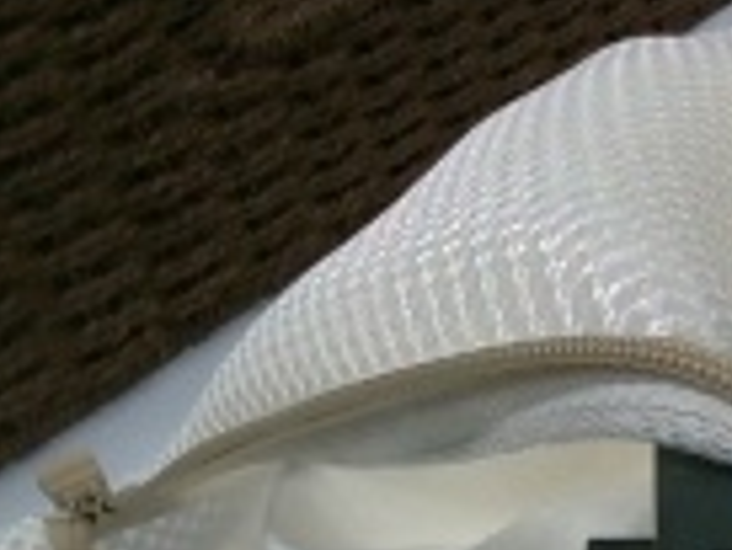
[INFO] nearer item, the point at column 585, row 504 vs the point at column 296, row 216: the point at column 585, row 504
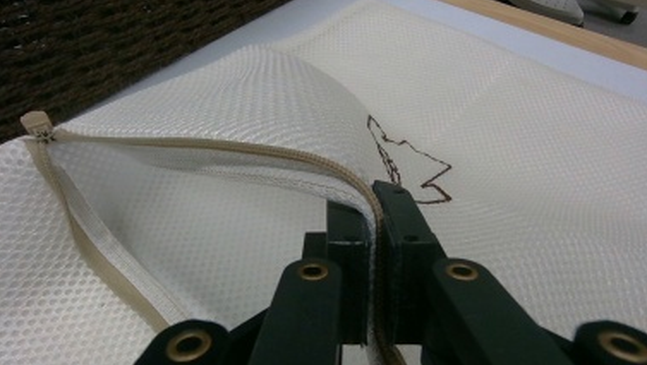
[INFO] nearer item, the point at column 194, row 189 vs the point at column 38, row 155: the point at column 38, row 155
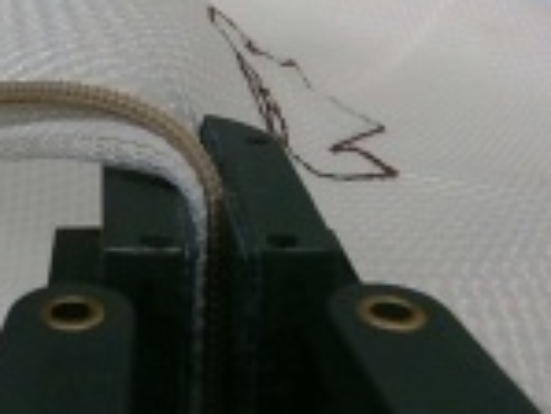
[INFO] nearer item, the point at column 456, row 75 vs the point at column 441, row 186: the point at column 441, row 186
